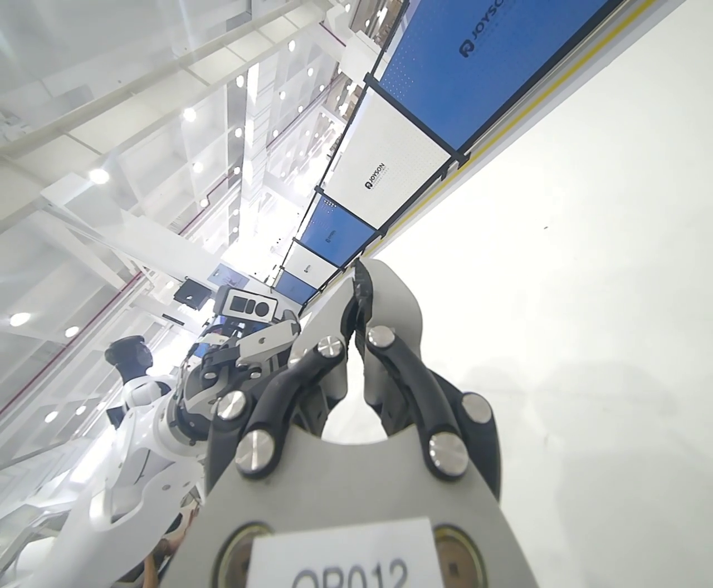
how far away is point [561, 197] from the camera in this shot approximately 242 mm
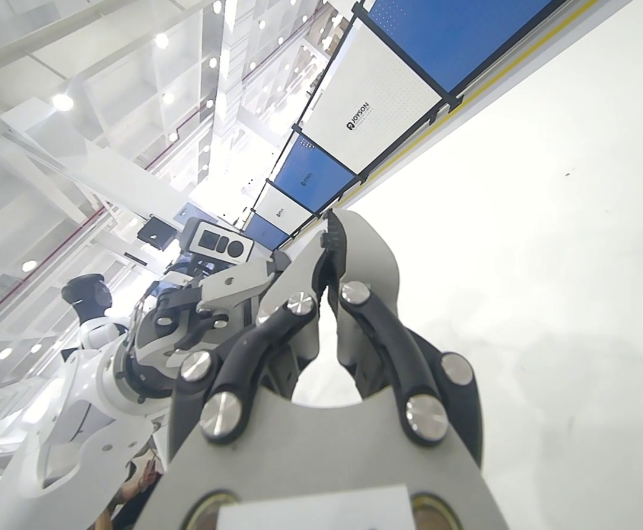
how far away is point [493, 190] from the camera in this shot approximately 263 mm
